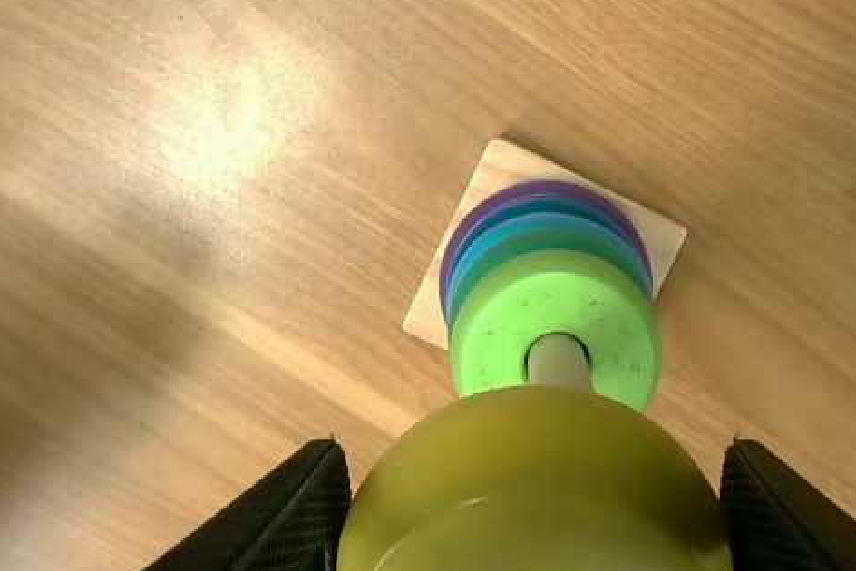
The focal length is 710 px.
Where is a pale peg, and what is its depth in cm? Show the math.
Location: (559, 361)
Edges: (525, 362), (588, 362)
Size in the image = 588 - 525 = 63 px
Actual size: about 1.5 cm
Depth = focal length * actual size / size in the image = 710 * 1.5 / 63 = 16.9 cm
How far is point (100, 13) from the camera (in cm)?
27.0
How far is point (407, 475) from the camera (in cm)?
8.4
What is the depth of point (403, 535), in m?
0.079
